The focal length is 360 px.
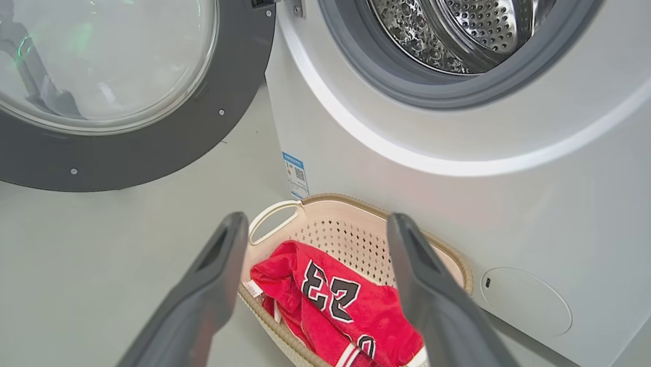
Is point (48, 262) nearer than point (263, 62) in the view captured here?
No

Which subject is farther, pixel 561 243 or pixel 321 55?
pixel 321 55

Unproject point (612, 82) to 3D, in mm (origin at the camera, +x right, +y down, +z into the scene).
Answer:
(229, -80, 300)

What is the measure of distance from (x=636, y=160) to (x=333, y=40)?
0.35 metres

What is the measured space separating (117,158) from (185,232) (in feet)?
1.15

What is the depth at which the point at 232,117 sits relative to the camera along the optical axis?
1.637 feet

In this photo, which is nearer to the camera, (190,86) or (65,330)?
(190,86)

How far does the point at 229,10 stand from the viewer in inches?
17.38

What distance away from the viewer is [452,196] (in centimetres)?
43.8

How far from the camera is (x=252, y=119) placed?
117.6 cm

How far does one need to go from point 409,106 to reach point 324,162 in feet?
0.59

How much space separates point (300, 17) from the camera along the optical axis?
0.51 m

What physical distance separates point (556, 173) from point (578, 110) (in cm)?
5.8

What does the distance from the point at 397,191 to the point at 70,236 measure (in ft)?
2.40

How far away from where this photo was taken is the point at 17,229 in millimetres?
794

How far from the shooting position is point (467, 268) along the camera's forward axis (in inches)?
15.60

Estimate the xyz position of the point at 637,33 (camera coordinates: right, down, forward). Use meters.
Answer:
(0.229, -0.110, 0.278)

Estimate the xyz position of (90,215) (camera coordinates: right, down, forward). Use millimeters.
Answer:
(-568, 74, 818)

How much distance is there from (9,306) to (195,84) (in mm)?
574

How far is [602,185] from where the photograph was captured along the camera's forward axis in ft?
1.05

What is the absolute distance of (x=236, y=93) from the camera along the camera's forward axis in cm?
49.0

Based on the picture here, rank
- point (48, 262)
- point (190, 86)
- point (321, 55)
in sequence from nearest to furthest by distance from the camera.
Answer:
point (190, 86)
point (321, 55)
point (48, 262)

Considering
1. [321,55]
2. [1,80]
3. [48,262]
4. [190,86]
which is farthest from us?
[48,262]
